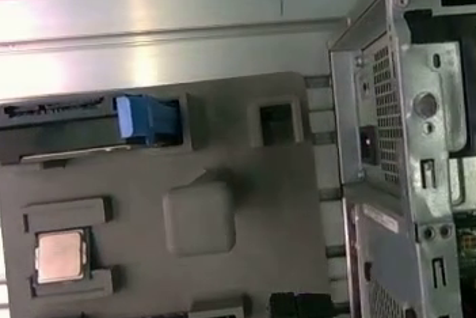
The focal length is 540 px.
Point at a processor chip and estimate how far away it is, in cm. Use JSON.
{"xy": [63, 250], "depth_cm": 35.7}
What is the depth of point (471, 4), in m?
0.215
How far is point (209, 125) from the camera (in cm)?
37.1
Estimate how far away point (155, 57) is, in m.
0.380
